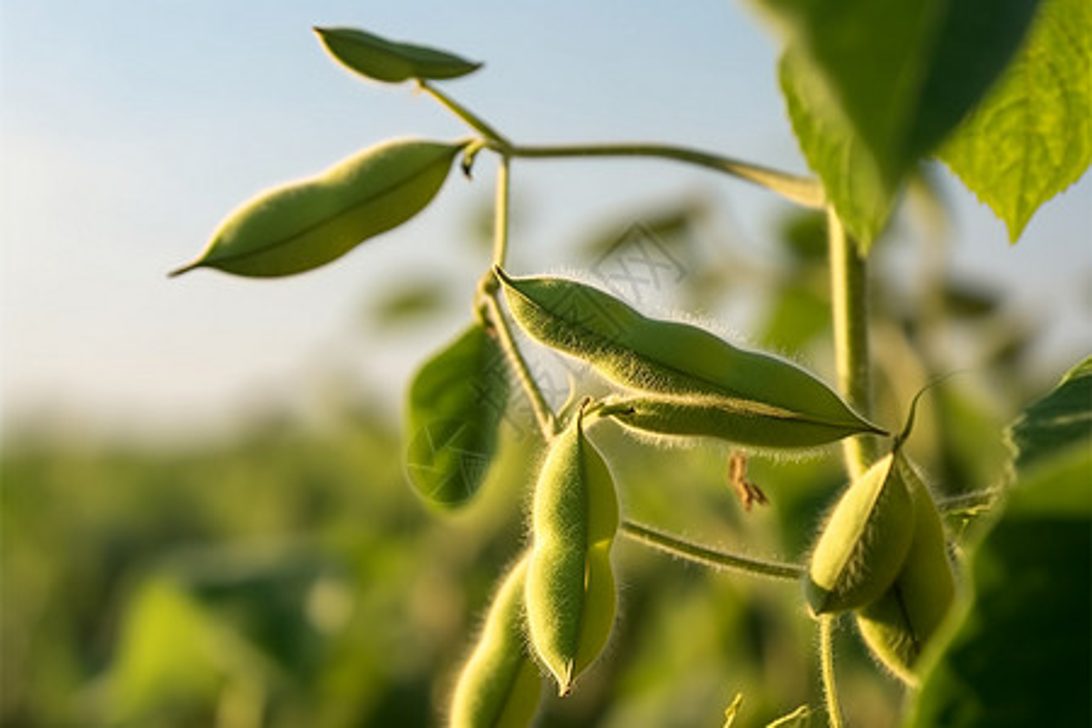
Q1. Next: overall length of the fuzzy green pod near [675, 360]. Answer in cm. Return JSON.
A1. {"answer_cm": 5.4}

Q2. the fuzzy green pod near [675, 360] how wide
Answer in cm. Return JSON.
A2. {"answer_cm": 1.3}

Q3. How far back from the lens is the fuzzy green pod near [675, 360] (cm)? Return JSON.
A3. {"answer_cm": 30.4}

